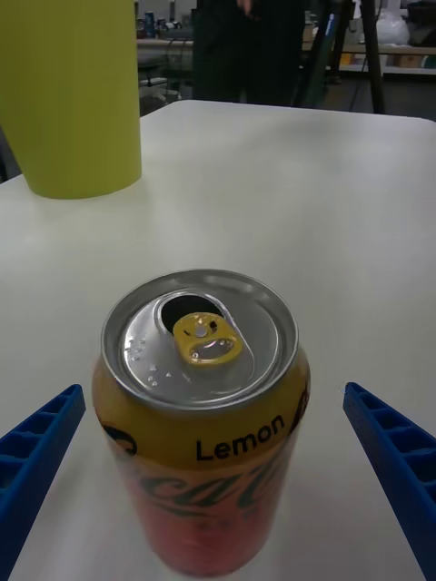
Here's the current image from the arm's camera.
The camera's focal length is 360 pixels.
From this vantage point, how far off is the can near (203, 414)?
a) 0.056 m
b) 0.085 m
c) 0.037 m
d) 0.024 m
b) 0.085 m
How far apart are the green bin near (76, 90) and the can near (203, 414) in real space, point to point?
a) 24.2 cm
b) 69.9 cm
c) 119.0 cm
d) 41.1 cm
d) 41.1 cm
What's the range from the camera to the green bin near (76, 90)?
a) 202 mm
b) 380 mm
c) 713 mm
b) 380 mm
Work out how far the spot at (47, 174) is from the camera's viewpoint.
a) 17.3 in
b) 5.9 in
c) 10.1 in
a) 17.3 in
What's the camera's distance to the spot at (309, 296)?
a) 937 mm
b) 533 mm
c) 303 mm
c) 303 mm
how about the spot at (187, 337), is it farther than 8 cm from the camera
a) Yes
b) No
a) Yes
